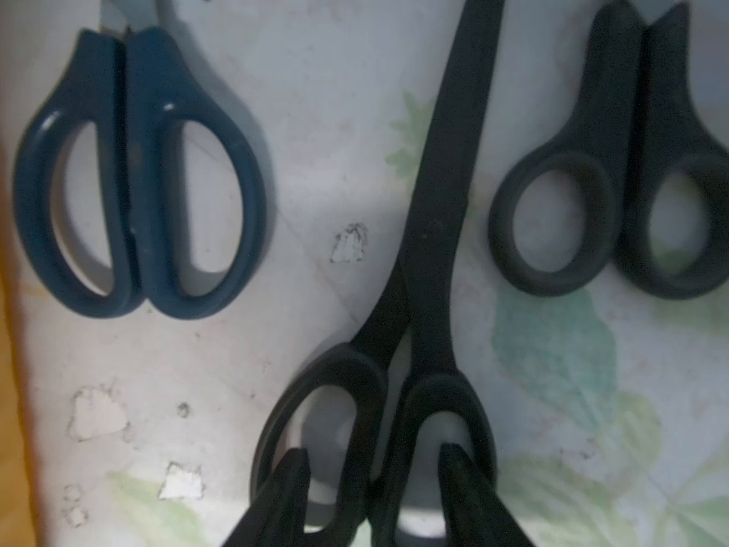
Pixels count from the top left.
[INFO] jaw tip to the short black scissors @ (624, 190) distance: 10.0 cm.
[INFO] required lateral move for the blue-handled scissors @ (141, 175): Left.
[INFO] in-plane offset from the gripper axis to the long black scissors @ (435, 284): 2.0 cm to the right, 4.9 cm up.
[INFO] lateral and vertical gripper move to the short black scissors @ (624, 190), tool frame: 6.7 cm to the right, 7.2 cm up.
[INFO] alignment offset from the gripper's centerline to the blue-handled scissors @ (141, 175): 5.9 cm to the left, 7.5 cm up.
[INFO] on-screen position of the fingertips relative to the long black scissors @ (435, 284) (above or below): Below.
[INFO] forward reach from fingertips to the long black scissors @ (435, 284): 1.4 cm.
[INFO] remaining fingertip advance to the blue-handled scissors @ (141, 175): 2.0 cm.
